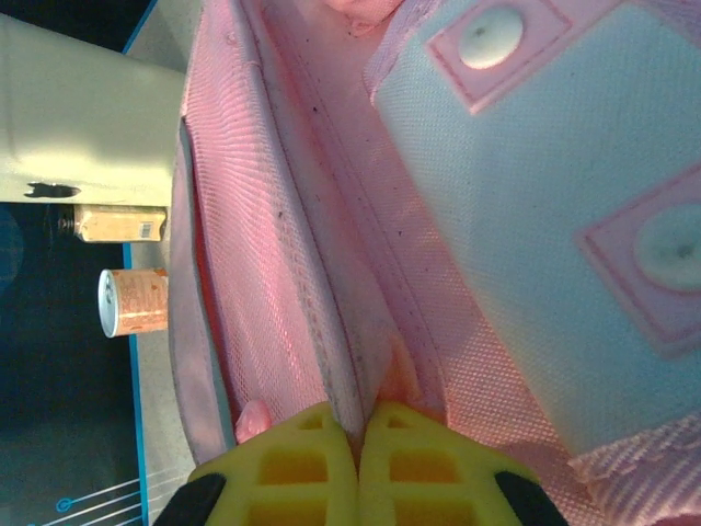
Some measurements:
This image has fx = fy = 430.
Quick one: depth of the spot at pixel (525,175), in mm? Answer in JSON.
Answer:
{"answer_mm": 114}
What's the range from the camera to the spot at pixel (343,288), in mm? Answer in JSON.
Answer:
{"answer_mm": 92}
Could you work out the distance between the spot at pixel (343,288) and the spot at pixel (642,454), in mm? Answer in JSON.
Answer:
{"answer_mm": 72}
